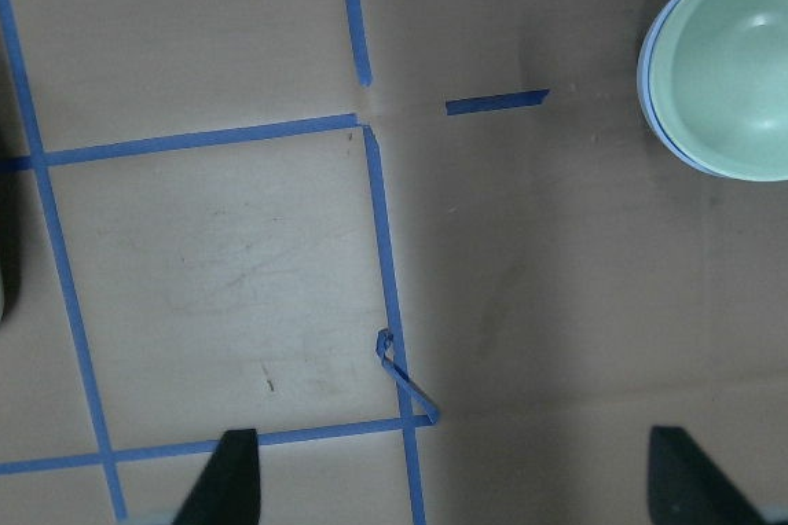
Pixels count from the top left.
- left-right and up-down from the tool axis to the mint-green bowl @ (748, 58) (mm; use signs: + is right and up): (221, 129)
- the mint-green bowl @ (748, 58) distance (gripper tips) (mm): 386
